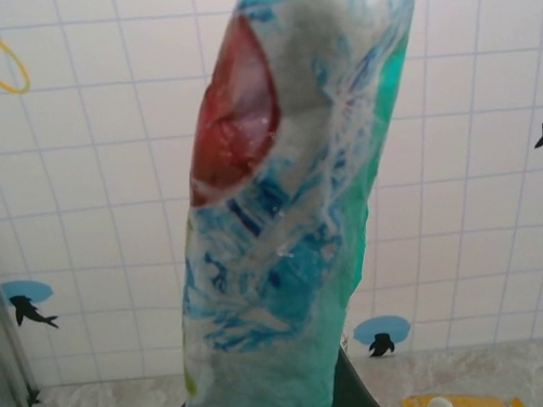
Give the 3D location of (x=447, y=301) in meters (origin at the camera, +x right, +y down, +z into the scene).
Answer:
(0.272, 0.152, 0.657)

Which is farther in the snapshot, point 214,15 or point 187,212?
point 187,212

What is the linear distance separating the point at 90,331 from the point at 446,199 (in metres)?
0.560

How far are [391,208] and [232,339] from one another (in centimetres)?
55.1

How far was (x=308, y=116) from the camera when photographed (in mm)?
60

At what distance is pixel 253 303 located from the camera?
6.4 cm

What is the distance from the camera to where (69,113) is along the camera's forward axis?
513mm

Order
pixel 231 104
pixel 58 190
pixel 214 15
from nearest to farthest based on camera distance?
pixel 231 104
pixel 214 15
pixel 58 190

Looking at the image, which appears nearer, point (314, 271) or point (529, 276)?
point (314, 271)

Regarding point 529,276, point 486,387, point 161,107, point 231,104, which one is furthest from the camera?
point 529,276

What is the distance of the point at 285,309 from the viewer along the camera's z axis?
64 millimetres

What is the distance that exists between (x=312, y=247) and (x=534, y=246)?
68.2 centimetres

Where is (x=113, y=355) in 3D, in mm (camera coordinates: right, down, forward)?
(-246, 237, 671)

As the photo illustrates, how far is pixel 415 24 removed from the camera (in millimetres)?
489

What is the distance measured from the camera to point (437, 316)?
0.669m

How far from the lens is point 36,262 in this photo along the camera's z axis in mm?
596

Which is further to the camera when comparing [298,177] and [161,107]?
[161,107]

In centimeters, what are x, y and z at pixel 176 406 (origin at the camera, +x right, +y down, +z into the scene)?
(-13.5, 28.8, 61.4)

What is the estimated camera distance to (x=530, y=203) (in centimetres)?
59.5

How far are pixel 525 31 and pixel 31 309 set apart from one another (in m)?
0.767

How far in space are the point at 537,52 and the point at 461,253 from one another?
28.8 centimetres

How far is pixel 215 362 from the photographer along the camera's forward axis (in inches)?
2.63

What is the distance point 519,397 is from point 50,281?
670 millimetres
